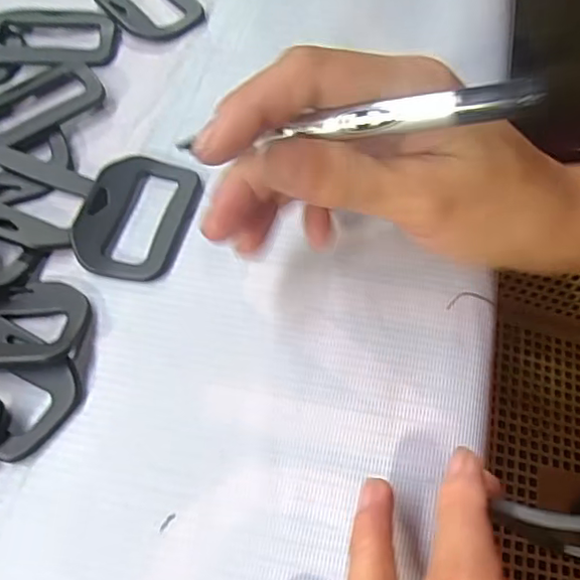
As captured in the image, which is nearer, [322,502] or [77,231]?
[322,502]

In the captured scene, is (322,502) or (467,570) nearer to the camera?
(467,570)

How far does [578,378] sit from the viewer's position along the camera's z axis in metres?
0.37

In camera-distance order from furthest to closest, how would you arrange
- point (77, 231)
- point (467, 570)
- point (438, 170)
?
point (77, 231) → point (438, 170) → point (467, 570)

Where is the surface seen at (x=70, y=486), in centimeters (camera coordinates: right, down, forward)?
(-7.6, 6.9, 21.1)

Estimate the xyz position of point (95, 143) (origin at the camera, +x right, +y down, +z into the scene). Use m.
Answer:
(-0.089, -0.067, 0.293)

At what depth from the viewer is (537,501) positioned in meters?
0.33

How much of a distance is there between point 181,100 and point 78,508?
0.20 m

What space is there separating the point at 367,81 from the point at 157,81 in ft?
0.53

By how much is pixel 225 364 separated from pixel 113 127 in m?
0.14

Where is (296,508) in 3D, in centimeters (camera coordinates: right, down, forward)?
(0.2, 7.6, 20.0)

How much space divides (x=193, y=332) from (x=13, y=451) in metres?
0.07

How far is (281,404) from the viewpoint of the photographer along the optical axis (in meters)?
0.22

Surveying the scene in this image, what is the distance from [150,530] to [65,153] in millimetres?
176

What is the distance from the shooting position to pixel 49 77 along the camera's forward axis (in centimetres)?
31.0

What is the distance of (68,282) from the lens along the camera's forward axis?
0.831ft

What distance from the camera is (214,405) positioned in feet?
0.73

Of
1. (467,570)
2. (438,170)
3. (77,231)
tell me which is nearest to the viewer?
(467,570)

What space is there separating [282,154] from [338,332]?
0.266ft

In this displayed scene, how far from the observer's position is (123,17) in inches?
13.07

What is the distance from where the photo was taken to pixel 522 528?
0.32 m

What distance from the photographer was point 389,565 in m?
0.16
